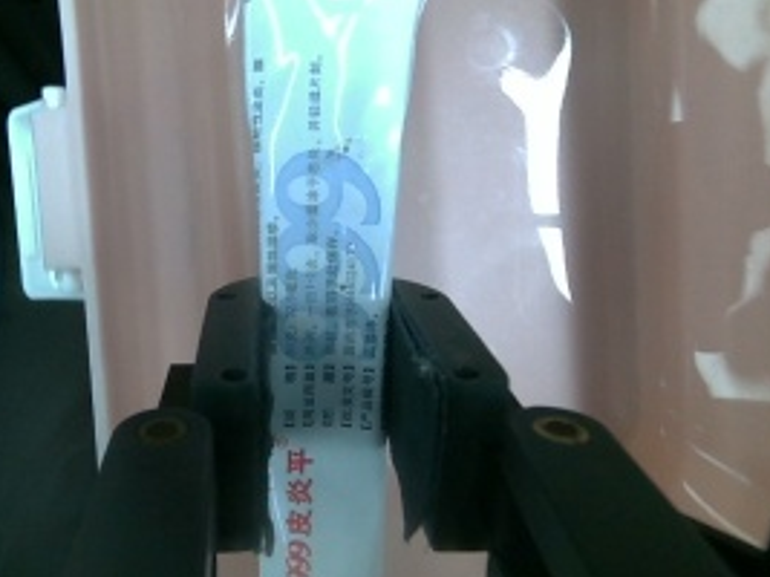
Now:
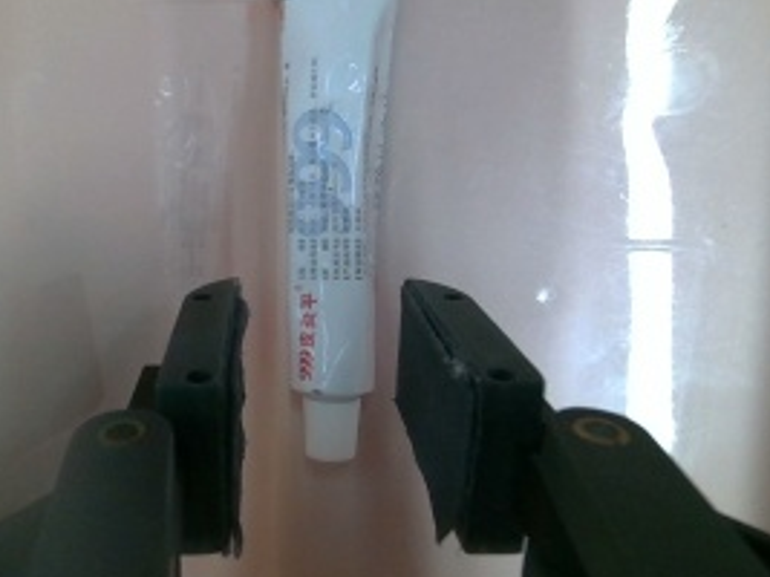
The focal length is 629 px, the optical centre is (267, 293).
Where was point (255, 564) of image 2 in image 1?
hidden
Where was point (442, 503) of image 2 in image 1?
on the gripper
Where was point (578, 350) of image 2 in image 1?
[449, 234]
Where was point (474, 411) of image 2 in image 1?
on the gripper
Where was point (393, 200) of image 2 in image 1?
hidden
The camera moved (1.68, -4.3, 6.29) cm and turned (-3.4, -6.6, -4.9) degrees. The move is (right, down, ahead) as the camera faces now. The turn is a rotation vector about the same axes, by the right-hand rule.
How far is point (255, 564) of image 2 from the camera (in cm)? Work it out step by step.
Same point in image 1: hidden, so can't triangulate
Depth ≈ 19.0 cm
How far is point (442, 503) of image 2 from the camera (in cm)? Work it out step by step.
Same point in image 1: it moves with the camera, so can't triangulate
Depth ≈ 8.3 cm
